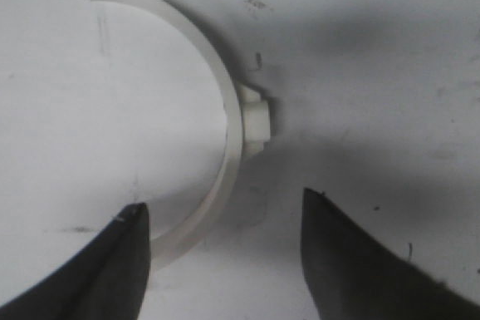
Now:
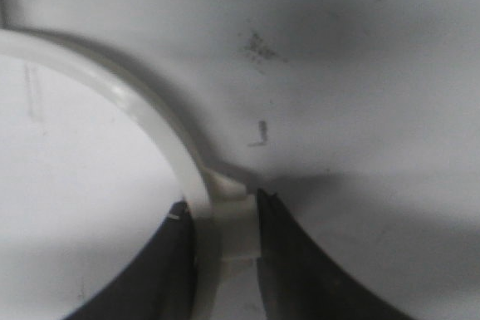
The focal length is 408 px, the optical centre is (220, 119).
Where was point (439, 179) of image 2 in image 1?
[386, 92]
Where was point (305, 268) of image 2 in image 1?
on the gripper
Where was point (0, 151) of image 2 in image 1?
[81, 77]
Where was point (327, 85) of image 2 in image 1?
[302, 26]
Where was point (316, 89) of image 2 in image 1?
[295, 29]
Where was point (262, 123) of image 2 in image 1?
[257, 54]
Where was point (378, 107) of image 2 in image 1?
[339, 41]
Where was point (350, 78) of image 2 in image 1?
[318, 21]
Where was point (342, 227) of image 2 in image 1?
[317, 128]
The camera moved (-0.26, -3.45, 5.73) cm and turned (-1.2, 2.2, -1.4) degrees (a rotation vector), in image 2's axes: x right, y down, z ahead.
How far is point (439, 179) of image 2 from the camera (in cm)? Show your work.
Match in image 1: (386, 92)
Lens distortion: small
With the camera's turn undone = (386, 92) rotated by (1.2, -2.2, 1.4) degrees = (369, 88)
Shift in y = 88 − 179 = -91 px
Pixels from centre = 88 − 119 = -31 px
Depth = (focal length × move down − pixels from centre × move ahead) / shift = (408 × (-3.45) − (-31) × 5.73) / (-91) = (-1407.6 − (-177.63)) / (-91) = -1229.97 / (-91) = 13.5 cm
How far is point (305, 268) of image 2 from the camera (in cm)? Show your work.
Match in image 1: it moves with the camera, so can't triangulate
Estimated depth ≈ 7.8 cm
